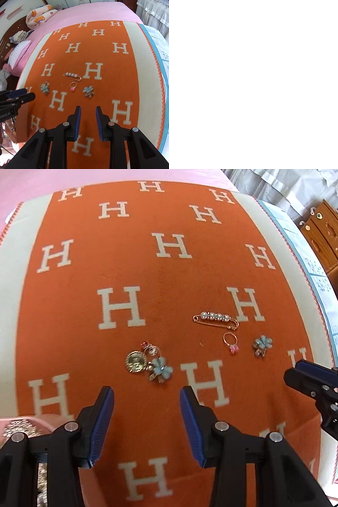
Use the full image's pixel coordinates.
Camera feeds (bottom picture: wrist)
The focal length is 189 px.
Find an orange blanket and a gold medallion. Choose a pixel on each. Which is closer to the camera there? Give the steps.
Orange blanket: at (152, 276), depth ≈ 19.7 cm
Gold medallion: at (135, 362), depth ≈ 16.9 cm
Comparison: 16.9 < 19.7
Answer: gold medallion
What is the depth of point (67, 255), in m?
0.197
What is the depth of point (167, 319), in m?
0.184
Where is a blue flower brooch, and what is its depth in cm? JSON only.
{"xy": [159, 372], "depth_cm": 16.8}
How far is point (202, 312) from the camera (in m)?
0.186
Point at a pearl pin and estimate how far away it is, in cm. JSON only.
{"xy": [213, 317], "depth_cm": 18.8}
